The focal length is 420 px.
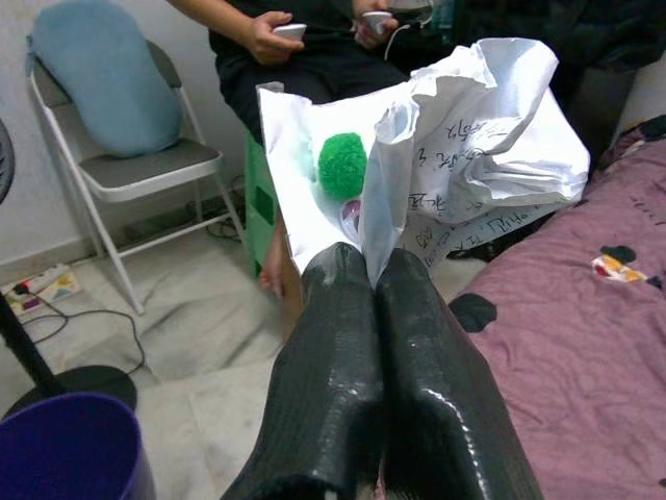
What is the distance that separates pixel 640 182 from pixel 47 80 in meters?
1.493

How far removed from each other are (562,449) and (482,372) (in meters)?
0.408

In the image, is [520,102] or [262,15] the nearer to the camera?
[520,102]

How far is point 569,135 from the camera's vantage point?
4.47 inches

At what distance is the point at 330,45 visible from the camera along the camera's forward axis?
3.062 ft

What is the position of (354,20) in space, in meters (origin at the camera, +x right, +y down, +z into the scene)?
(0.052, -0.514, 0.964)

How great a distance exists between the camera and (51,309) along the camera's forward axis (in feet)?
4.100

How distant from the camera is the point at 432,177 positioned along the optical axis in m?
0.109

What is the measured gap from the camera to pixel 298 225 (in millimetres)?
110

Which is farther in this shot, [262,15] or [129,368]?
[129,368]

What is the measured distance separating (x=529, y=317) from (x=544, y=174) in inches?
20.90

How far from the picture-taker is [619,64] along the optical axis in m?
0.914

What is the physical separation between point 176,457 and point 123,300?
1.884 ft

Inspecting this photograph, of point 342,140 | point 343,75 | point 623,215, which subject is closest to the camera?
point 342,140

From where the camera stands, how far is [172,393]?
1.006m

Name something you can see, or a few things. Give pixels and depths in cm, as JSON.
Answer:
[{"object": "green pom-pom", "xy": [341, 165], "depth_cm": 11.8}]

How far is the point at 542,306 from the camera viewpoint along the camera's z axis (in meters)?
0.593

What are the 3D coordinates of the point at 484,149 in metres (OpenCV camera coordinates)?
(0.036, -0.023, 0.100)
